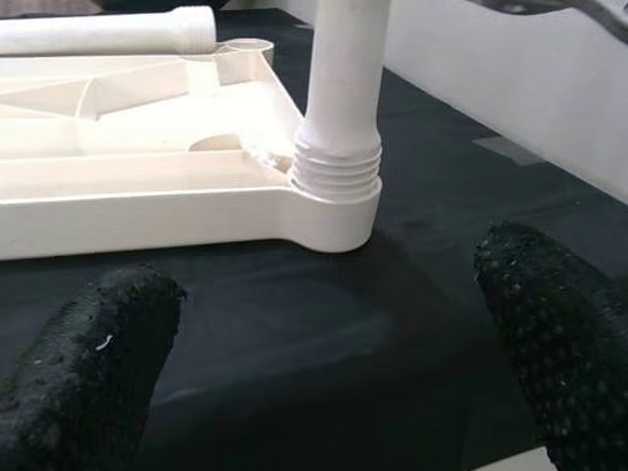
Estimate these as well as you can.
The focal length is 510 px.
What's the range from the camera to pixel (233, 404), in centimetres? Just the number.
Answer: 20.5
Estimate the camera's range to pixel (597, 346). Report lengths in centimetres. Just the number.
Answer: 6.7
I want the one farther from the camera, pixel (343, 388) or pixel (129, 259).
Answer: pixel (129, 259)
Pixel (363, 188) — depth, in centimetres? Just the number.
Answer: 24.7
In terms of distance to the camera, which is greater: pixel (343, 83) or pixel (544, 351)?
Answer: pixel (343, 83)
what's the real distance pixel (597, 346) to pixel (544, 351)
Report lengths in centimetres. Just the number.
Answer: 1.0
